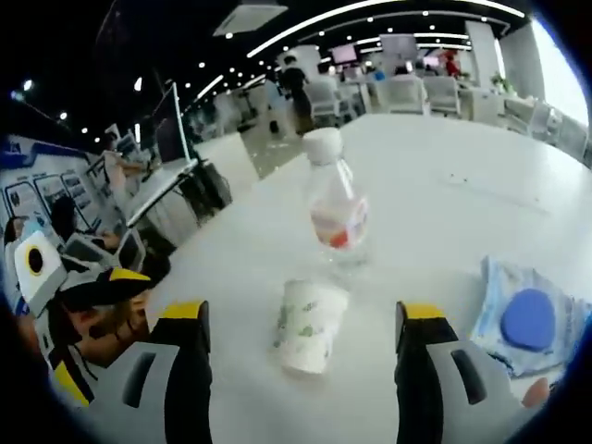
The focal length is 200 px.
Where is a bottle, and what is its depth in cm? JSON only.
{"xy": [338, 203], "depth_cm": 16.8}
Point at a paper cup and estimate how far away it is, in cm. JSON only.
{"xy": [313, 305], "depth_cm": 15.7}
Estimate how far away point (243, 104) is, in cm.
412.6
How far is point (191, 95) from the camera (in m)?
3.459
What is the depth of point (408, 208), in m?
0.297
